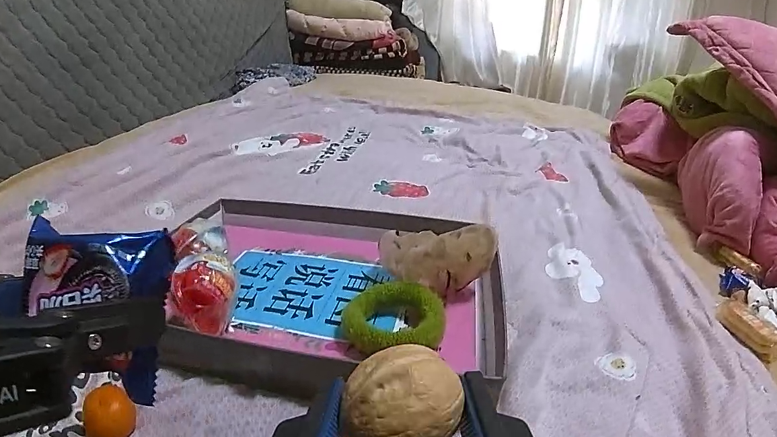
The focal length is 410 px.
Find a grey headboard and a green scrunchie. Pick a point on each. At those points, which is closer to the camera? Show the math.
Grey headboard: at (159, 51), depth ≈ 88.9 cm
Green scrunchie: at (424, 306), depth ≈ 29.3 cm
Comparison: 29.3 < 88.9
Answer: green scrunchie
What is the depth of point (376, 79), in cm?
156.8
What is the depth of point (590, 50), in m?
2.310
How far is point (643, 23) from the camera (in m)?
2.120
